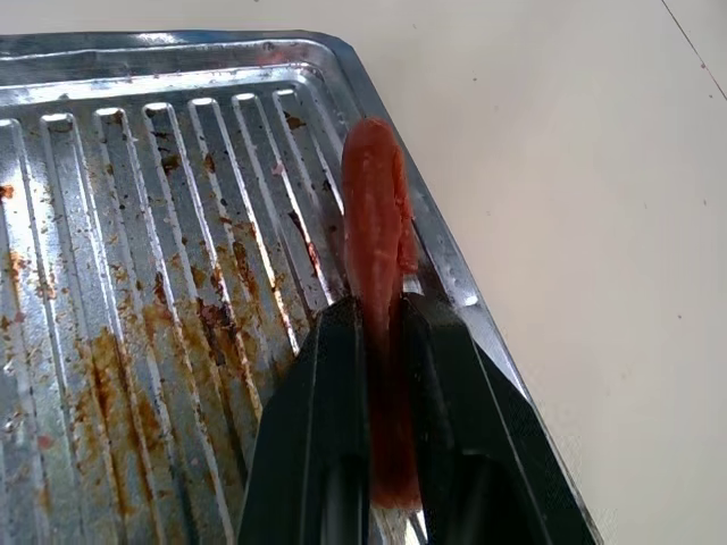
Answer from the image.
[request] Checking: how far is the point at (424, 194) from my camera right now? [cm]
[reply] It's 13.8 centimeters away.
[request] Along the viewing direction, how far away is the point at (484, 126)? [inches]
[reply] That's 6.4 inches.
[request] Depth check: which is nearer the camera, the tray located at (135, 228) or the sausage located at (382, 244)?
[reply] I'd say the sausage.
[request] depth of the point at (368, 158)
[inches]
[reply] The camera is 4.3 inches from the point at (368, 158).
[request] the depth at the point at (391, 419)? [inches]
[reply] Close to 3.4 inches.
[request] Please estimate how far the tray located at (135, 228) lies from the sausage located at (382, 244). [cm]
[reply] Approximately 6.7 centimeters.
